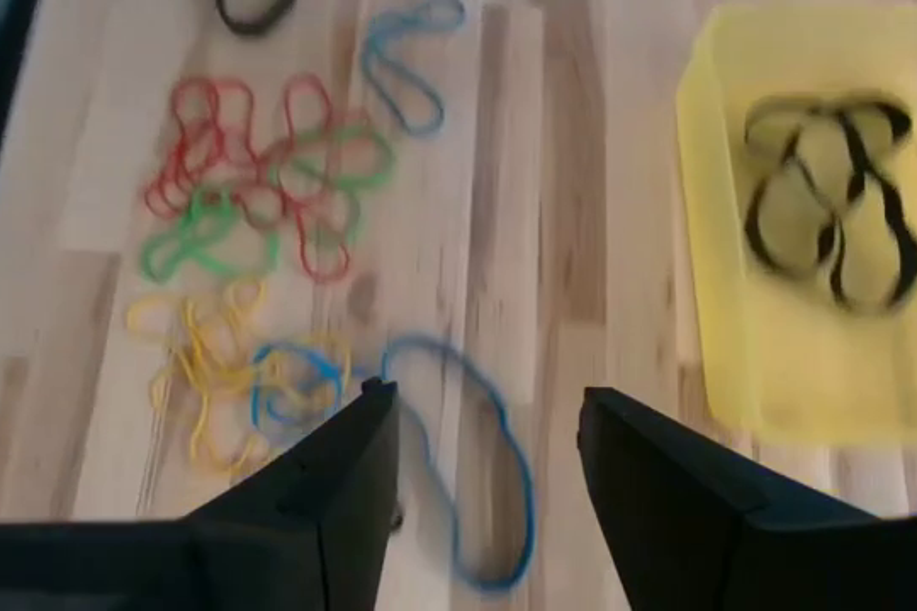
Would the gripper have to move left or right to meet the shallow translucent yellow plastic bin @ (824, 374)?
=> right
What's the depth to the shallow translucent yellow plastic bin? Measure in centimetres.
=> 33.3 cm
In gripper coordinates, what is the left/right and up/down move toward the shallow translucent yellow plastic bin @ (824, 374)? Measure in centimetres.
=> 22.1 cm to the right, then 9.9 cm down
